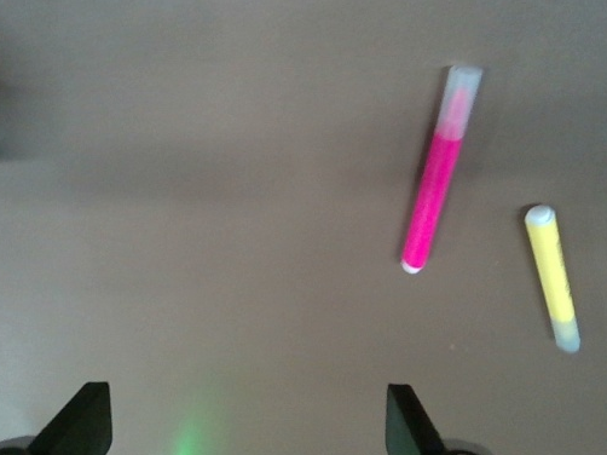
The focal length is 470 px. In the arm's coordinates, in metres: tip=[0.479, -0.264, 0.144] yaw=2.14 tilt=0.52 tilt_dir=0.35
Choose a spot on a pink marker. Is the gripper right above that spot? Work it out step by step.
Pink marker: pixel (463, 79)
Where the gripper would land: (290, 192)
Gap right in the picture ≈ 0.089 m
Gap up in the picture ≈ 0.075 m
Picture right, in the arm's axes = (cos(yaw), sin(yaw)) = (cos(2.14), sin(2.14)) = (-0.539, 0.842)
Picture up, in the arm's axes = (-sin(yaw), cos(yaw)) = (-0.842, -0.539)
Move = gap right × picture right + gap up × picture up = 0.089 × (-0.539, 0.842) + 0.075 × (-0.842, -0.539) = (-0.111, 0.035) m
New position = tip + move = (0.479, -0.264) + (-0.111, 0.035) = (0.368, -0.229) m
Distance to move = √((-0.111)² + 0.035²) = 0.116 m
Lined up (within 0.02 m)? 0.116 ≥ 0.02, so no
